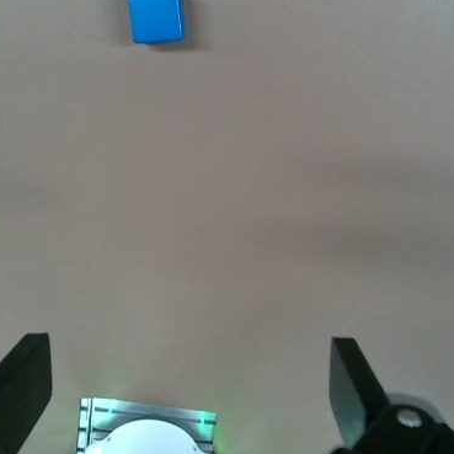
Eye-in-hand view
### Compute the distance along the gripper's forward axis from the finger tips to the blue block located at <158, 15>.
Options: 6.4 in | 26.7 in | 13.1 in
13.1 in

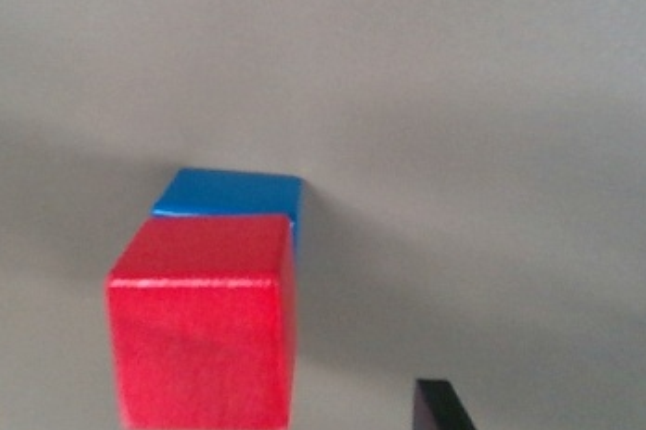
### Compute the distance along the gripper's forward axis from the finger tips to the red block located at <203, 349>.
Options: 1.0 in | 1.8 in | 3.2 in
1.8 in

